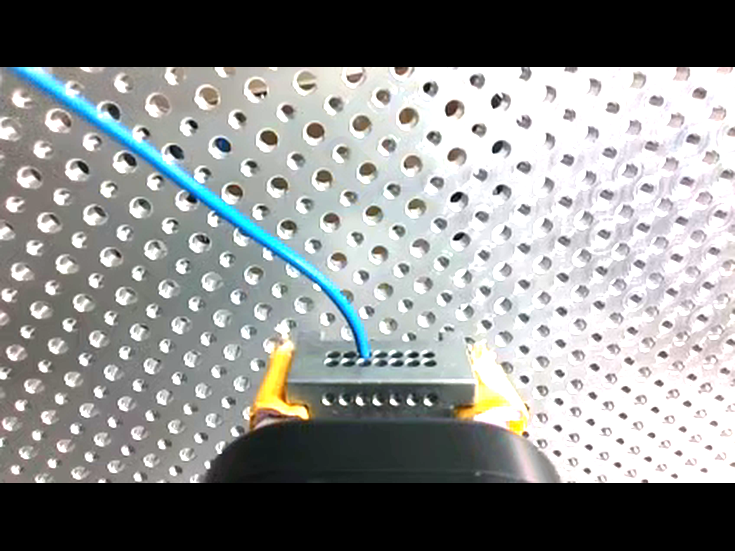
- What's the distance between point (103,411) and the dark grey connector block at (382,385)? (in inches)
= 8.6
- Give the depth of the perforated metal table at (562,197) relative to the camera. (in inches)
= 9.9
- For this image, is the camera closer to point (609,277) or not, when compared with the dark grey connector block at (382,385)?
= no
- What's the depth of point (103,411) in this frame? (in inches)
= 10.8
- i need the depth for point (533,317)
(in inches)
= 10.8
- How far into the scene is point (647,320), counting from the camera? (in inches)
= 11.2
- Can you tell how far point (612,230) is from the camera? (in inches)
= 10.1
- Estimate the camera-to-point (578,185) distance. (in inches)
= 9.7
